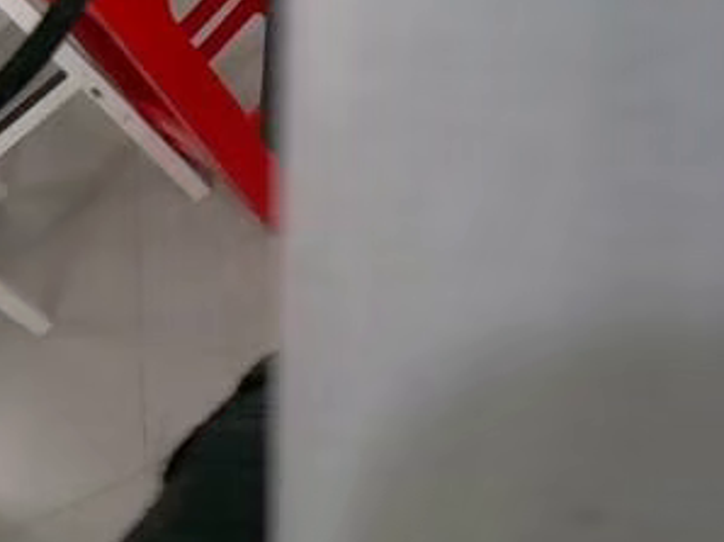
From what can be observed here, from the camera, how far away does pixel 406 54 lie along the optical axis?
51mm

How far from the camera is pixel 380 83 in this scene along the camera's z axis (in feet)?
0.171

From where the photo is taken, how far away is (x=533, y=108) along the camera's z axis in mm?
50

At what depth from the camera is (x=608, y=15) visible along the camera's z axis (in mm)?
48

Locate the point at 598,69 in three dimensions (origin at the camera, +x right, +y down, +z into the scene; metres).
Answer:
(0.012, -0.010, 0.049)

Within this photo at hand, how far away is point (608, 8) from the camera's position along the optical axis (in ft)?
0.158

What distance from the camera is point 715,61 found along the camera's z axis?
1.90 inches

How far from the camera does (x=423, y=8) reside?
5.0 centimetres

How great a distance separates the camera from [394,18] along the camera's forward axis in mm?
51

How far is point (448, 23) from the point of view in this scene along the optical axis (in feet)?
0.164
